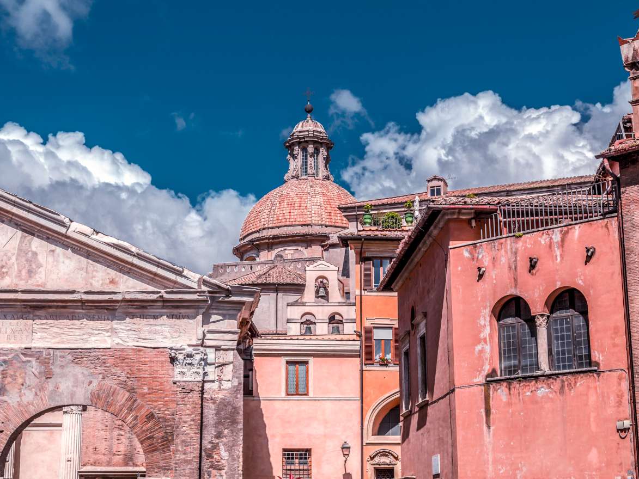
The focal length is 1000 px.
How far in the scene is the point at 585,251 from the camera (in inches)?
671

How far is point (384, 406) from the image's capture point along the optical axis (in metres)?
34.3

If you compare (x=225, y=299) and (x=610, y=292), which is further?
(x=225, y=299)

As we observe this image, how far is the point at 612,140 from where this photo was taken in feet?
65.6

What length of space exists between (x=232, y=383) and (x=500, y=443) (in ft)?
24.4

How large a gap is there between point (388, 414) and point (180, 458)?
13843mm

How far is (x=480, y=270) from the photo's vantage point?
61.2 feet

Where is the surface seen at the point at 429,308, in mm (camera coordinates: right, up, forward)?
(2355, -1487, 21359)

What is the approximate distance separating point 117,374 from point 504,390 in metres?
9.40

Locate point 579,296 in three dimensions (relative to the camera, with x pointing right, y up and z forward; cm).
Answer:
(447, -98, 1718)

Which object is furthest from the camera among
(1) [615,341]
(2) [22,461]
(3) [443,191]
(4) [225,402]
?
(3) [443,191]

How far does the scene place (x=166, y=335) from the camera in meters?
23.1

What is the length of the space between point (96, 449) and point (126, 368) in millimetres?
8516

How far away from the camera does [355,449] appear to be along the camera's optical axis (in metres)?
33.3

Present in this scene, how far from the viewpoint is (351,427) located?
33391mm

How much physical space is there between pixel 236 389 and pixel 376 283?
15.3 metres

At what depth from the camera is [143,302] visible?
75.6ft

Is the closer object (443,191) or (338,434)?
(338,434)

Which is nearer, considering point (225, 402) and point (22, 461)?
point (225, 402)

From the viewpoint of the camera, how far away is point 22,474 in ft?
103

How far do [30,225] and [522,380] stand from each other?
40.2 feet

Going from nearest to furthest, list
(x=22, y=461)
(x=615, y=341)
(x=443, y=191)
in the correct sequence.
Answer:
1. (x=615, y=341)
2. (x=22, y=461)
3. (x=443, y=191)

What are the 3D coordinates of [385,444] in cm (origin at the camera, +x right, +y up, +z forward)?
(227, -701, 3409)
